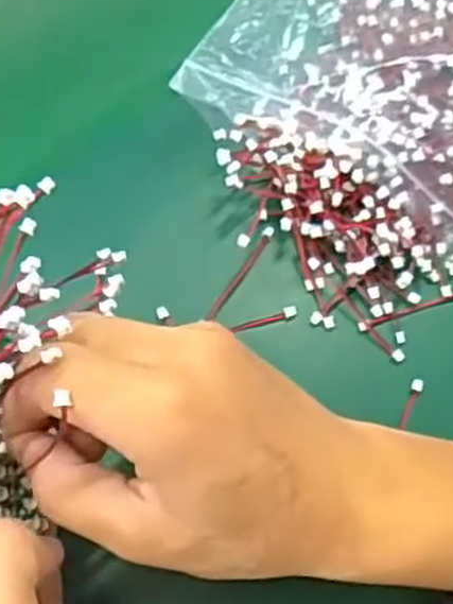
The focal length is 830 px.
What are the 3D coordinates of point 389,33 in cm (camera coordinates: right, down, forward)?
(7.6, -12.2, 39.9)

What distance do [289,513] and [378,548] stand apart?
0.032 m

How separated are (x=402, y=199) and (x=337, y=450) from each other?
5.59 inches

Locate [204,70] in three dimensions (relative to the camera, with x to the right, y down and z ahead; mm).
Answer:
(-9, -98, 375)

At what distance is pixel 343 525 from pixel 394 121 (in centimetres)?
19.1

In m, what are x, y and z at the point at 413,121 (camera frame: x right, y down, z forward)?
(0.081, -0.076, 0.367)

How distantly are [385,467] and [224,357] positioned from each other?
66 millimetres

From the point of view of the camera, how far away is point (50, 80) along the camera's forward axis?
3.710 ft

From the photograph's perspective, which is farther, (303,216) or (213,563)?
(303,216)

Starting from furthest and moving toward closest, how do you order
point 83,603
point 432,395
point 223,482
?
1. point 432,395
2. point 83,603
3. point 223,482

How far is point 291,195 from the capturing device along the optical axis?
14.18 inches

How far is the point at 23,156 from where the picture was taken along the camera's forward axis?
45.14 inches

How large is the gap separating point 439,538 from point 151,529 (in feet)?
0.294

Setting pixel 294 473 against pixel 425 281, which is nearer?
pixel 294 473

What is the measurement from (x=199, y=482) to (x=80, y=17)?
98.1 centimetres

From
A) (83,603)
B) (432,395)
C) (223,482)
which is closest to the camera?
(223,482)

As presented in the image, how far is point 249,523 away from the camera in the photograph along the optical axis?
0.788 feet

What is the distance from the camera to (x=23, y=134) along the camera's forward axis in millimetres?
1133

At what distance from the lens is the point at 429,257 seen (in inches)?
14.22

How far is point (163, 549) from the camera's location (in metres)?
0.246

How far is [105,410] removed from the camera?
23.1 centimetres

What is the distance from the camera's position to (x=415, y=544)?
249 mm

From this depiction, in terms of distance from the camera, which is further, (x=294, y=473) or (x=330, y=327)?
(x=330, y=327)
